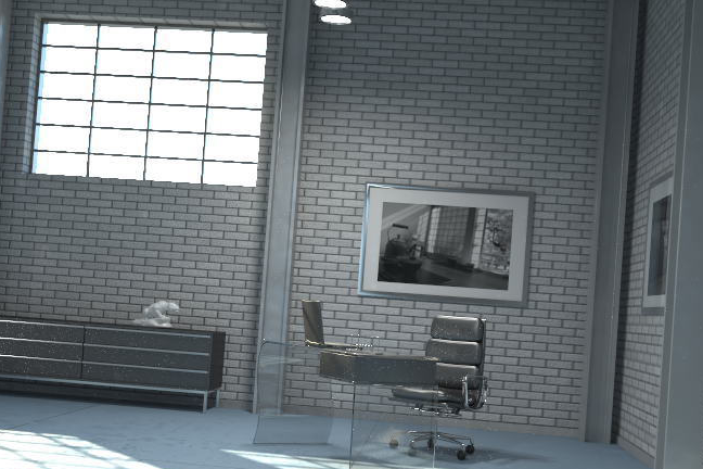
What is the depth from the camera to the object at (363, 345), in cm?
568.8
